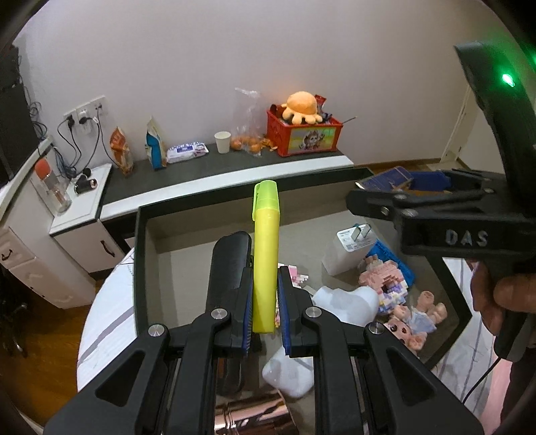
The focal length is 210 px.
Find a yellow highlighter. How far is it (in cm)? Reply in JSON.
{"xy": [265, 194], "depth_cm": 13.5}
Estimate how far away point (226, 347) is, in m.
0.062
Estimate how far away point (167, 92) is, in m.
0.712
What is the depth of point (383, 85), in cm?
100.8
